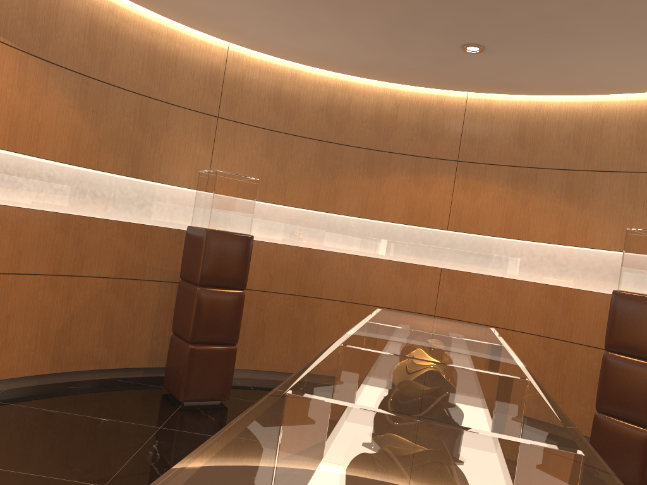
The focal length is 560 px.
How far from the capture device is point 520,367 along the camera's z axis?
1776 mm

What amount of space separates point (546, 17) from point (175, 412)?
4066mm

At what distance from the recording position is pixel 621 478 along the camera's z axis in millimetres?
4206

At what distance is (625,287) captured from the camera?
173 inches

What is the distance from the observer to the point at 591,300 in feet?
17.4

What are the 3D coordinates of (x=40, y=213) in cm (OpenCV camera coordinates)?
(-225, -23, 444)

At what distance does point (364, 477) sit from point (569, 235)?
5.31m

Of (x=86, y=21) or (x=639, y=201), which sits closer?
(x=86, y=21)

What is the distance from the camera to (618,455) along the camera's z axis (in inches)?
167

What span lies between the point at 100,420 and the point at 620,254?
466cm

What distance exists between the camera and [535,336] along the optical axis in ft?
18.3

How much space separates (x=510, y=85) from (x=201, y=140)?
305 centimetres

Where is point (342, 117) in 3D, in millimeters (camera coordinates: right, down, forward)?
(206, -1342, 5993)

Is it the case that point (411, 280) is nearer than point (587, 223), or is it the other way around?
point (587, 223)

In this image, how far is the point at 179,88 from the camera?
5270 millimetres

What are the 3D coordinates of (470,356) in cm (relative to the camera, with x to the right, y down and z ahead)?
(48, 37, 184)

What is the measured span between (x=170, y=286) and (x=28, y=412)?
1.70 meters

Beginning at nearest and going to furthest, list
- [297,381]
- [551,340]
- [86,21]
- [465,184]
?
[297,381]
[86,21]
[551,340]
[465,184]

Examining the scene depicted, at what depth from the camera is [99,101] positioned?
4744 mm

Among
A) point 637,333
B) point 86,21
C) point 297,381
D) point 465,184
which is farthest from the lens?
point 465,184

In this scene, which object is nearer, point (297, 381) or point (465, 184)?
point (297, 381)

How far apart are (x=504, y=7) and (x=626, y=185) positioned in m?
2.35

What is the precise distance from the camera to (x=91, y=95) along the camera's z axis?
4.68 meters
